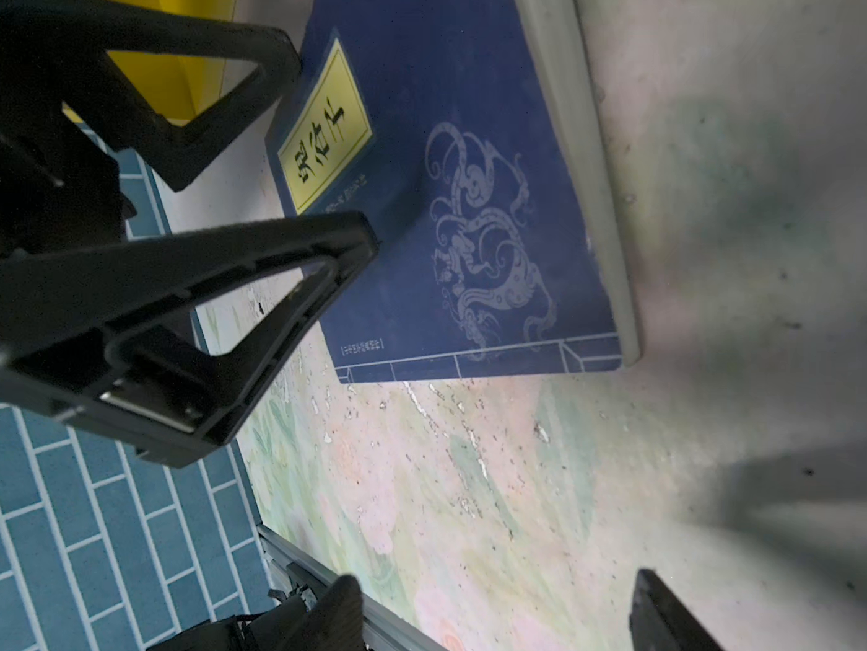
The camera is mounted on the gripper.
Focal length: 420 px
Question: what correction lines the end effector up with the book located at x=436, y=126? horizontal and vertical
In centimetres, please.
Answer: 1.4 to the left, 8.8 up

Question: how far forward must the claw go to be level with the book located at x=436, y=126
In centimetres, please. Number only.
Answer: 7.8

